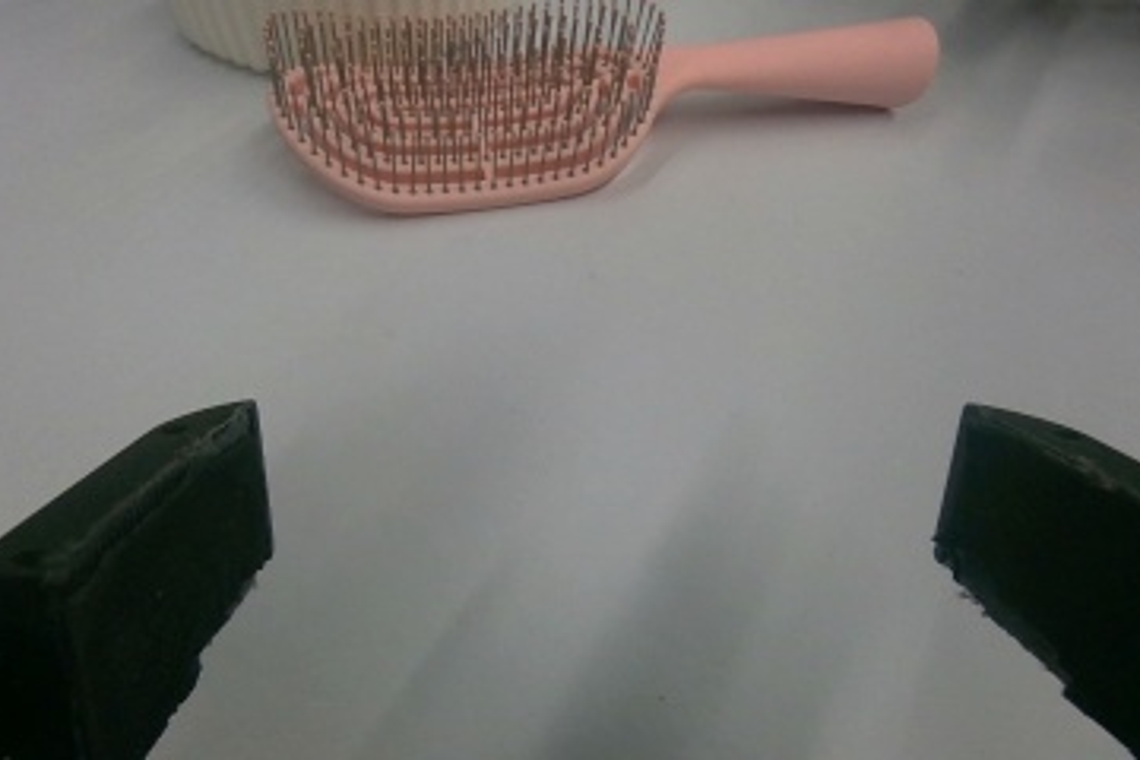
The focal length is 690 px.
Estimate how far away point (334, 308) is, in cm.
18.4
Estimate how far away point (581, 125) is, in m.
0.217
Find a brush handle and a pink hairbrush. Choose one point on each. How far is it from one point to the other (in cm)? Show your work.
Brush handle: pixel (866, 64), depth ≈ 23.5 cm
Pink hairbrush: pixel (470, 112), depth ≈ 21.9 cm
Offset in the image plane ≈ 13.7 cm
Depth offset = 23.5 - 21.9 = 1.6 cm
Distance = √(offset in the image plane² + depth offset²) = √(13.7² + 1.6²) = 13.8 cm
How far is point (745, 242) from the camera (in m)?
0.211
